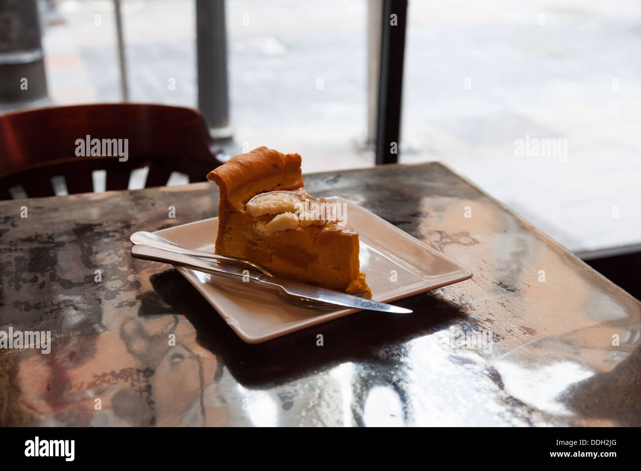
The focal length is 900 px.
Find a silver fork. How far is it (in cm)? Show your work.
Location: (249, 263)
Edge pixels: (135, 232), (362, 294)
Span in pixels = sqrt((362 - 135)^2 + (294 - 232)^2) = 235 px
True span ≈ 16.7 cm
Depth = focal length * true span / span in pixels = 900 * 16.7 / 235 = 64.0 cm
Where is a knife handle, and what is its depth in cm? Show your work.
Location: (194, 262)
Edge pixels: (131, 249), (271, 283)
Span in pixels = sqrt((271 - 131)^2 + (283 - 249)^2) = 144 px
True span ≈ 9.9 cm
Depth = focal length * true span / span in pixels = 900 * 9.9 / 144 = 61.9 cm
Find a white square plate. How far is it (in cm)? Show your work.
Location: (286, 317)
Edge pixels: (196, 286), (470, 274)
Span in pixels = sqrt((470 - 196)^2 + (286 - 274)^2) = 274 px
True span ≈ 19.2 cm
Depth = focal length * true span / span in pixels = 900 * 19.2 / 274 = 63.1 cm
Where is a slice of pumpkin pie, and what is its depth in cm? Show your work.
Location: (284, 222)
Edge pixels: (217, 167), (369, 296)
Span in pixels = sqrt((369 - 217)^2 + (296 - 167)^2) = 199 px
True span ≈ 13.8 cm
Depth = focal length * true span / span in pixels = 900 * 13.8 / 199 = 62.4 cm
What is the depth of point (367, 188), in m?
0.813
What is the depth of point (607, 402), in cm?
52.7
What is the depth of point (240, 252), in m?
0.638
